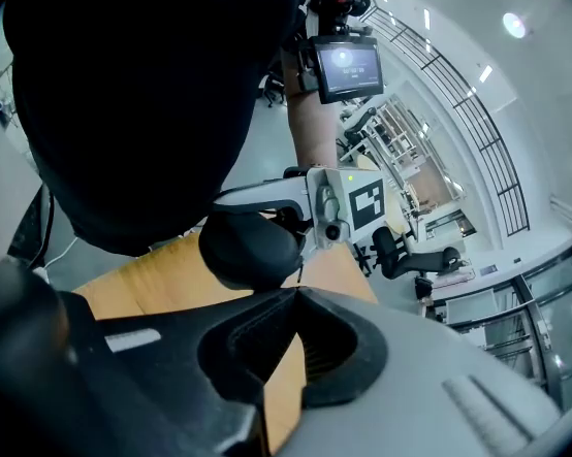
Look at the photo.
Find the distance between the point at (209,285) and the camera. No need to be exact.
38 cm
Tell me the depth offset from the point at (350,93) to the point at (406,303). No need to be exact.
245 cm
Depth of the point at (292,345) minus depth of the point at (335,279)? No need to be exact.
-21 cm
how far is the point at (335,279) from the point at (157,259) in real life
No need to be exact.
63 cm
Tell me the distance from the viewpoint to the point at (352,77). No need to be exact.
16 cm
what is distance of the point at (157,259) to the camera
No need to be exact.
33 cm
